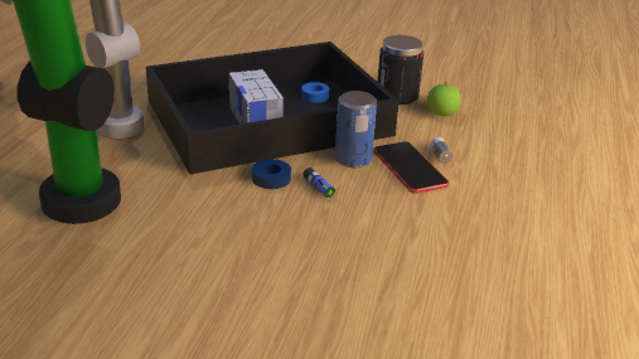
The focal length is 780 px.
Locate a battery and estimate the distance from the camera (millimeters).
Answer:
(319, 183), 1292 millimeters

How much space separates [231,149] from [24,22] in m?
0.423

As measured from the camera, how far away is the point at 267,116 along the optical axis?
4.707 feet

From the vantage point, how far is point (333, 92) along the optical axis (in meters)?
1.621

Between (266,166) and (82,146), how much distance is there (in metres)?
0.318

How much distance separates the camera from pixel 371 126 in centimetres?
133.8

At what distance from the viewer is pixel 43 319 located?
1017 mm

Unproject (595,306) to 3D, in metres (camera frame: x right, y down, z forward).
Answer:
(0.380, 0.175, 1.089)

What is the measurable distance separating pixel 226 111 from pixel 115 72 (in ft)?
0.804

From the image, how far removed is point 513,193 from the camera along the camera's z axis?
132.6 centimetres

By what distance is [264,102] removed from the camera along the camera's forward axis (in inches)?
55.77

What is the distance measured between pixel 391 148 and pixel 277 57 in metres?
0.354

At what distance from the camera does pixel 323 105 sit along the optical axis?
1.570m

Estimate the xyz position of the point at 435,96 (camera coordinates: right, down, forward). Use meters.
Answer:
(0.225, -0.162, 1.524)

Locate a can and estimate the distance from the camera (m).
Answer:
(356,129), 1.328 m

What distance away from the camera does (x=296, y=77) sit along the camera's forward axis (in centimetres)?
166.6
